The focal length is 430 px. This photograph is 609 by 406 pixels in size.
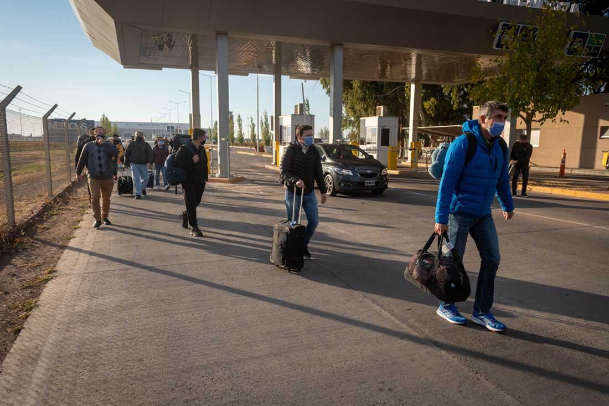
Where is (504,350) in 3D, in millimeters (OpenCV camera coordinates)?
(1642, 1216, 3504)

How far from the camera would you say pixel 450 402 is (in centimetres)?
280

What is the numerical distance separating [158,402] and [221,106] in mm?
16116

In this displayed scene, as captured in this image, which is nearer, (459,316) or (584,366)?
(584,366)

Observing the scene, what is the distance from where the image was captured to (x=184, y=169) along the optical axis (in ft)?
24.6

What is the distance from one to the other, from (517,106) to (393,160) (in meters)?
7.88

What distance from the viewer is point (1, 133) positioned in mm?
7520

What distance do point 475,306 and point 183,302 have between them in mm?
2963

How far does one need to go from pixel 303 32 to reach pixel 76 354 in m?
16.7

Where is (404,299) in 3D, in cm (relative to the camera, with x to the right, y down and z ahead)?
(109, 106, 464)

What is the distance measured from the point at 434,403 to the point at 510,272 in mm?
3410

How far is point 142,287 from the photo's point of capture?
503 cm

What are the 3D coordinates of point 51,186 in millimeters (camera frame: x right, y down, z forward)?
(-6766, -445, 11398)

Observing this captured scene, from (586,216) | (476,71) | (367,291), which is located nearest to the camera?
(367,291)

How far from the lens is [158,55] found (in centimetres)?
2241

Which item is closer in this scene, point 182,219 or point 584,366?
point 584,366

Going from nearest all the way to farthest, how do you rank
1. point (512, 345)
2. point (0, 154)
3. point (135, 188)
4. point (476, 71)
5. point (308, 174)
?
point (512, 345), point (308, 174), point (0, 154), point (135, 188), point (476, 71)

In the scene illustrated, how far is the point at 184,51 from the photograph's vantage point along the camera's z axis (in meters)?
21.2

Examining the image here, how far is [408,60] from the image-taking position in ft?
75.3

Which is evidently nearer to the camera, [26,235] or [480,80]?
[26,235]

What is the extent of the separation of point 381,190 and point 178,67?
1771cm

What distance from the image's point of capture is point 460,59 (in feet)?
75.3

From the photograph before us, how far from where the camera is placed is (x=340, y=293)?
15.9 feet
